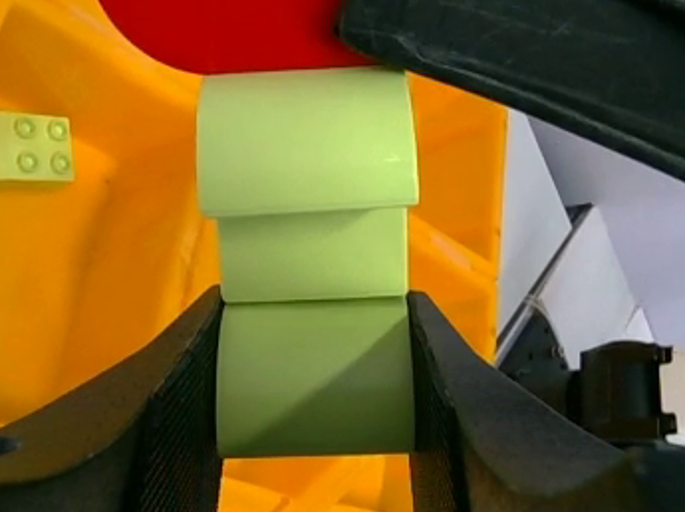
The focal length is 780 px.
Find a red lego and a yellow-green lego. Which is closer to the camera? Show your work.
Red lego: pixel (245, 4), depth ~ 11.5 cm
Yellow-green lego: pixel (2, 145), depth ~ 34.3 cm
Compare the depths: 11.5 < 34.3
Closer to the camera: red lego
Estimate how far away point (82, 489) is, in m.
0.065
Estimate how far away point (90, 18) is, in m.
0.325
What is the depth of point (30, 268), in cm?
36.0
